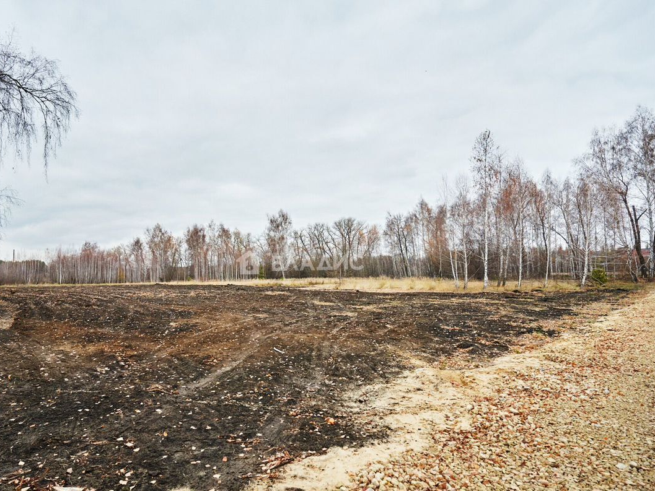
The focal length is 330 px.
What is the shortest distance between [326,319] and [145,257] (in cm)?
6064

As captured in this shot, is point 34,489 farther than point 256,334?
No

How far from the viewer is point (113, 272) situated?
206 ft

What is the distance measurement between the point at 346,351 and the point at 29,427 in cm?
623

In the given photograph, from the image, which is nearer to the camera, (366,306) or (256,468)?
(256,468)

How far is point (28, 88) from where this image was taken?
5038 millimetres

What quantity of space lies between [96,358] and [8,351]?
1778 millimetres

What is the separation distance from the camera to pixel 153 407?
463cm

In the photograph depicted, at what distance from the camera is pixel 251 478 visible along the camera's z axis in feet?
10.1

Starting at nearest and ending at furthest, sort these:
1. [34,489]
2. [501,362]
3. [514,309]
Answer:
[34,489] < [501,362] < [514,309]

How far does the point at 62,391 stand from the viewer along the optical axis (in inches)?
195

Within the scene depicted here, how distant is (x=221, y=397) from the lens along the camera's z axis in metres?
5.25

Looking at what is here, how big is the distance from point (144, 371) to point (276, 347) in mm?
3280

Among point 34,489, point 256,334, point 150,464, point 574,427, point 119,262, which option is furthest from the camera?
point 119,262

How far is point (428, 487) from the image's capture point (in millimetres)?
2970

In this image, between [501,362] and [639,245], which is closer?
[501,362]

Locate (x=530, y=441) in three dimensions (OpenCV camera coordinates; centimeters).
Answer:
(217, 212, 378)

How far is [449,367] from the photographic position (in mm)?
7185

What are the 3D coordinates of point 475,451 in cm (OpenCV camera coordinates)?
(151, 214, 357)

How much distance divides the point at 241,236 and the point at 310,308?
169 ft

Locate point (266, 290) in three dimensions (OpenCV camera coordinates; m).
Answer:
(-5.66, 4.12, 29.55)

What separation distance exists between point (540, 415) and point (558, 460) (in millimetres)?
1204

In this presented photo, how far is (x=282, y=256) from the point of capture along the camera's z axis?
51949 mm
